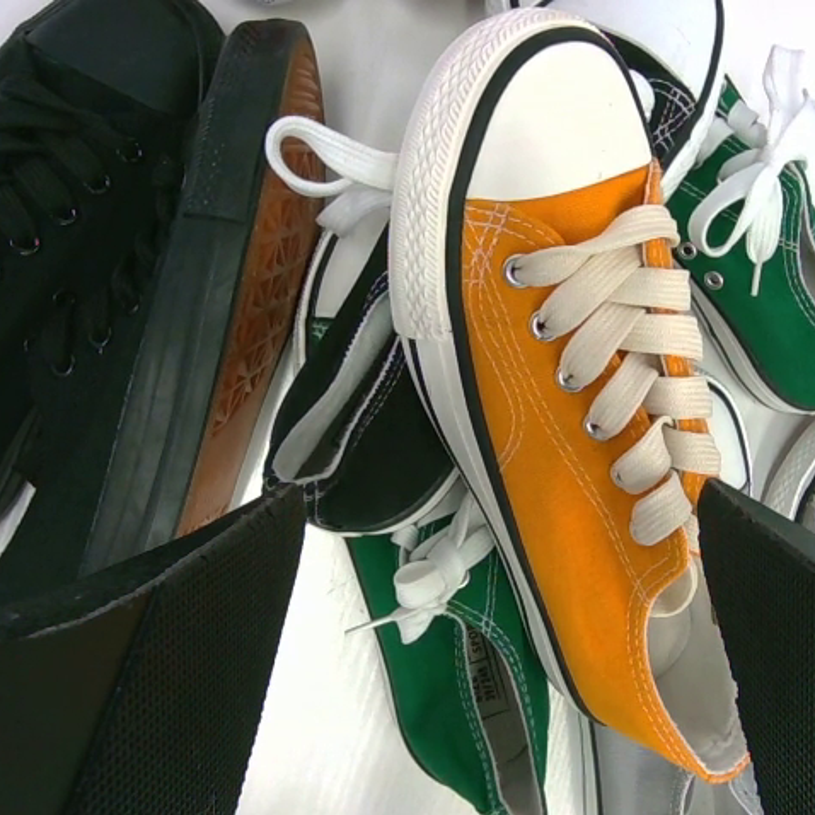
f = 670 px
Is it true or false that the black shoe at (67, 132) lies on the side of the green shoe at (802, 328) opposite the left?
false
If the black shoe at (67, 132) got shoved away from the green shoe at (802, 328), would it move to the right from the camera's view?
no
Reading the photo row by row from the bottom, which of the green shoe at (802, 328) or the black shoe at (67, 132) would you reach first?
the green shoe
